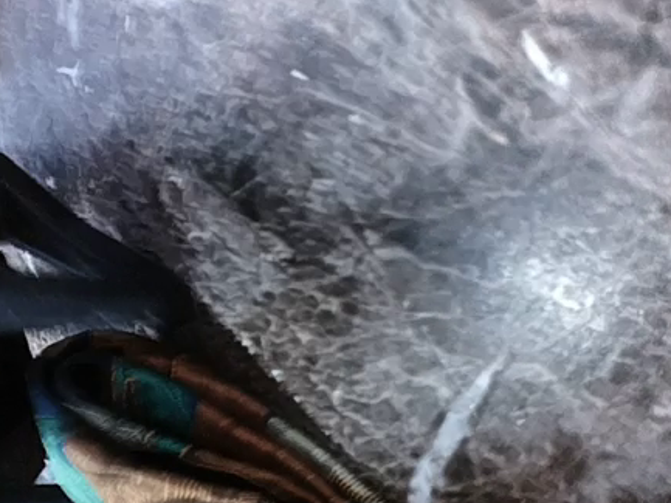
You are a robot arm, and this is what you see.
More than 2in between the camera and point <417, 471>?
yes
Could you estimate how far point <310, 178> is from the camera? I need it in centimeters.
Looks like 7.6cm.
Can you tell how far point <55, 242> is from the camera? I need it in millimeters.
111mm or so.
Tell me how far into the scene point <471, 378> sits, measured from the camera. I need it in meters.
Its depth is about 0.066m.
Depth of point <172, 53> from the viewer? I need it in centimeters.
About 9.0cm.
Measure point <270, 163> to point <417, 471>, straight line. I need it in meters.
Somewhere around 0.053m.
